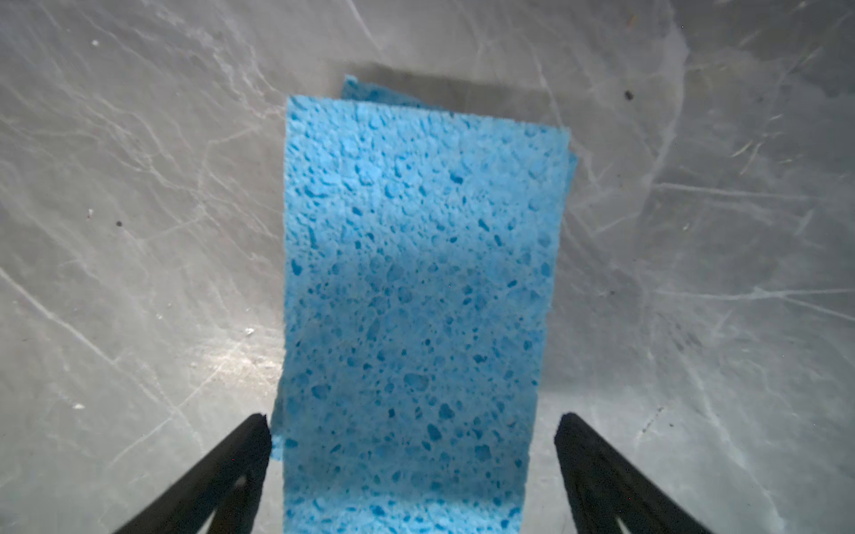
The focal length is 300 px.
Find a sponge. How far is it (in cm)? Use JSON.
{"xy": [415, 277], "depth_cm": 8.2}
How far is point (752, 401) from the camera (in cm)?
12.8
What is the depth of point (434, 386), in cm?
8.6
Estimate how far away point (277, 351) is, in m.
0.115
